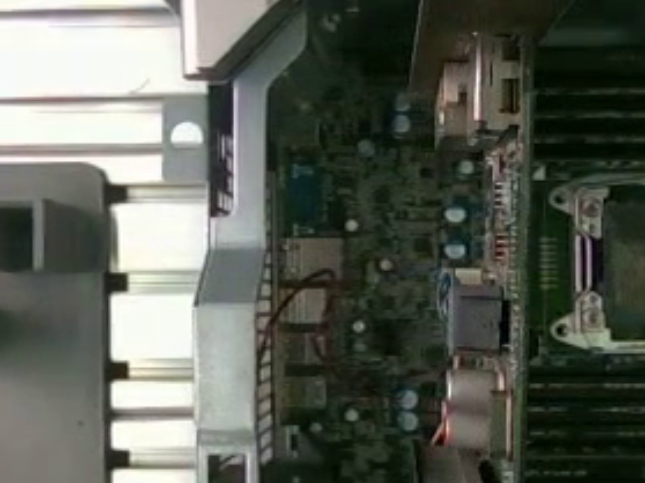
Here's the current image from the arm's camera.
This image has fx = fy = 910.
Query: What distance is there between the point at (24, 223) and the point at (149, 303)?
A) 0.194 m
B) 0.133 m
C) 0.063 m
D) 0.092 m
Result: C)
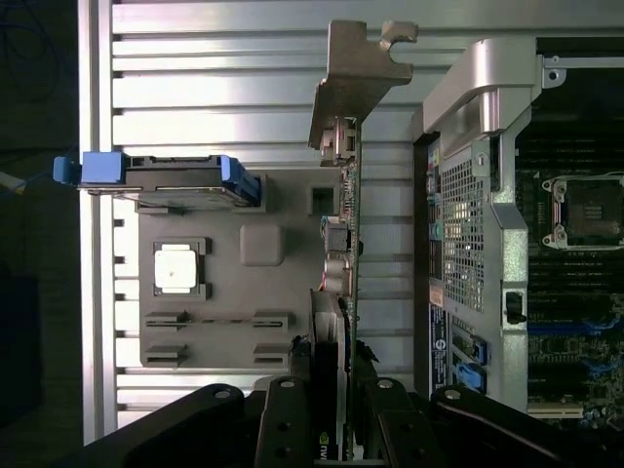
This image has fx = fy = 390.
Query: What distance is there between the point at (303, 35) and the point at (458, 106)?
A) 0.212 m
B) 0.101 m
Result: A)
